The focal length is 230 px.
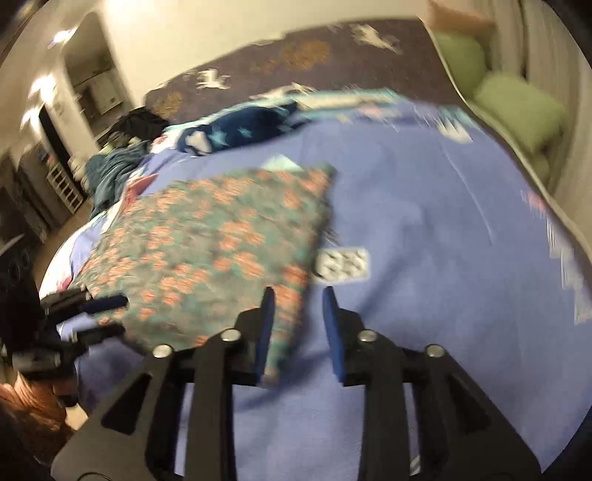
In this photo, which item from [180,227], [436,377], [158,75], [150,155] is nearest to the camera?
[436,377]

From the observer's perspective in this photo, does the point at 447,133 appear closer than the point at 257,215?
No

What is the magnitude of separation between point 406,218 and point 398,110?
392 mm

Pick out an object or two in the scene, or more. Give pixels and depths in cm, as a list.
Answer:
- dark patterned blanket (296, 56): 93.9 cm
- navy star-patterned garment (241, 130): 46.7 cm
- blue bedspread (426, 222): 22.9 cm

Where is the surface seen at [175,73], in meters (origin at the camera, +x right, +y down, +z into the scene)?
(-0.904, -1.207, 1.198)

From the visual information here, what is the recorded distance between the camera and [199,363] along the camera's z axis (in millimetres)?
62

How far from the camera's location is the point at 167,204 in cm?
38.6

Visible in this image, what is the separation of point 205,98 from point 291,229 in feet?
4.307

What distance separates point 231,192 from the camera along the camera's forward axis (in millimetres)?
345

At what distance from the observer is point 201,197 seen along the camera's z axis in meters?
0.367

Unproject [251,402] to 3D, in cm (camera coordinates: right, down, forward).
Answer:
(-3.6, 13.5, 14.5)

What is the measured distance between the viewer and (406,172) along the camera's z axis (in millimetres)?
298

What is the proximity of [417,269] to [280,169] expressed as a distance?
270 millimetres

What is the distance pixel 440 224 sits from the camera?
0.226 meters

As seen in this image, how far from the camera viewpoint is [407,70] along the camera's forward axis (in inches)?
30.65

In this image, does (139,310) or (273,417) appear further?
(139,310)

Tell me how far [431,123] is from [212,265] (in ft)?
1.760

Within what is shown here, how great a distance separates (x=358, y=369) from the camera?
67 millimetres
